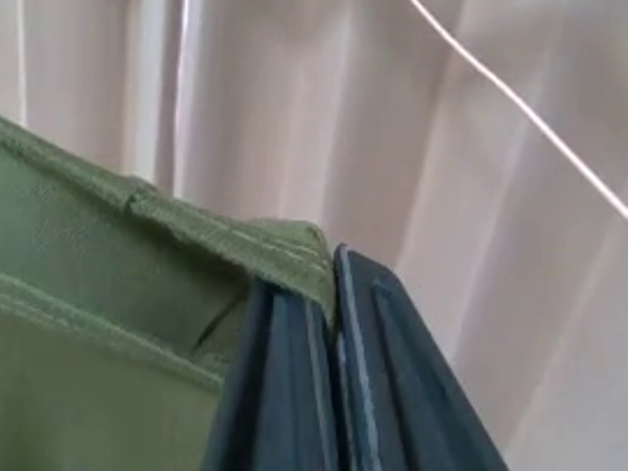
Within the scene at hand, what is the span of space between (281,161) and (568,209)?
0.293 metres

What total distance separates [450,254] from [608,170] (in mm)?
173

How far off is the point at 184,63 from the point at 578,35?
1.264 ft

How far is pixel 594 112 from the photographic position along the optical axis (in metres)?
0.685

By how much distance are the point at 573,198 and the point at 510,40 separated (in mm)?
158

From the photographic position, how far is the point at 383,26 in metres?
0.717

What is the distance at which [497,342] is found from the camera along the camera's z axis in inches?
32.38

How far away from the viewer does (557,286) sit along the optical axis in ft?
2.527

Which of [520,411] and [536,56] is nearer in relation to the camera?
[536,56]

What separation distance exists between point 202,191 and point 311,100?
180mm

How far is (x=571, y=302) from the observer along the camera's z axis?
0.771 metres

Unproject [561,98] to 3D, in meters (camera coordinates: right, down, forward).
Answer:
(0.218, -0.118, 0.690)

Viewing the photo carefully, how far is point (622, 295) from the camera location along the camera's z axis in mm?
749

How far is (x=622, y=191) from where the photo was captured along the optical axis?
70.7cm

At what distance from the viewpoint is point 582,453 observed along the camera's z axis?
846 millimetres

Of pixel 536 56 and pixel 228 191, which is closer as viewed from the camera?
pixel 536 56

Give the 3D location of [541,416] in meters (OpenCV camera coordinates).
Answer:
(0.254, 0.203, 0.843)

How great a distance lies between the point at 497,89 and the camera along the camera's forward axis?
0.706 metres

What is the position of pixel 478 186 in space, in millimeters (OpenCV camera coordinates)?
(160, -45, 753)

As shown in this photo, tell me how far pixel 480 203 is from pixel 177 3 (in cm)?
36.3
